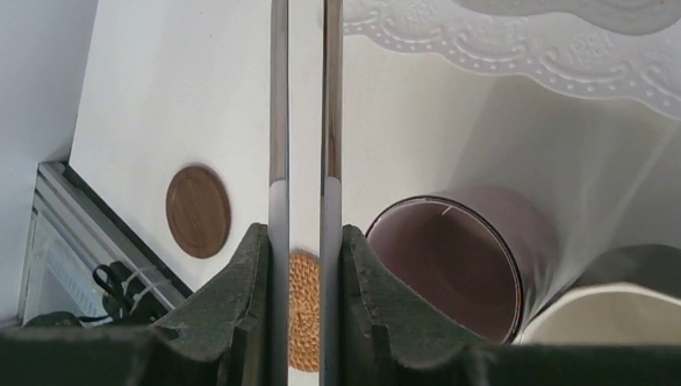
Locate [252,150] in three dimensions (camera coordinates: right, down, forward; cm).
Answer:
(-7.7, -3.7, 43.4)

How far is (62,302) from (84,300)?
0.068 m

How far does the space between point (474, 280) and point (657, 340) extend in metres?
0.146

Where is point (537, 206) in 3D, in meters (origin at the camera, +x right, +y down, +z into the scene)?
(0.117, 0.008, 0.304)

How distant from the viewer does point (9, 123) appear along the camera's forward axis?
0.608m

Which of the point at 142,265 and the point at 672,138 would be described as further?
the point at 142,265

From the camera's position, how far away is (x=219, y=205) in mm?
459

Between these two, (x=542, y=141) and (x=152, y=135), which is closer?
(x=542, y=141)

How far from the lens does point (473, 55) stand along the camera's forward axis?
0.299m

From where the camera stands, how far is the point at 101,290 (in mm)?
597

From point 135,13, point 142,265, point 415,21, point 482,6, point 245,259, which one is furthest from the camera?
point 142,265

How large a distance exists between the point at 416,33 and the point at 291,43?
0.382 ft

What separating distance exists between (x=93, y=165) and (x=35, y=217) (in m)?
0.187

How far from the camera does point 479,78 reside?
314 millimetres

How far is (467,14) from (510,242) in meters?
0.146

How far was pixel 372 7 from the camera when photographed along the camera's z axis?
1.102 feet

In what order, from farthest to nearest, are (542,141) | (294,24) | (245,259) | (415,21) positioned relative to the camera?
(294,24) → (415,21) → (542,141) → (245,259)

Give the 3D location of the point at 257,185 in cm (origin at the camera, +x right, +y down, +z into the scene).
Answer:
(-7.3, -0.7, 43.5)

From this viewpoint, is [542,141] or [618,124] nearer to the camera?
[618,124]

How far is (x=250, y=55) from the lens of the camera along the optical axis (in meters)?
0.420

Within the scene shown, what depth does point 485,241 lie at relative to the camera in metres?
0.316

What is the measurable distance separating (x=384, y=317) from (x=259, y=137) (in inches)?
14.12

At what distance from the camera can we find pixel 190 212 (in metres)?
0.485
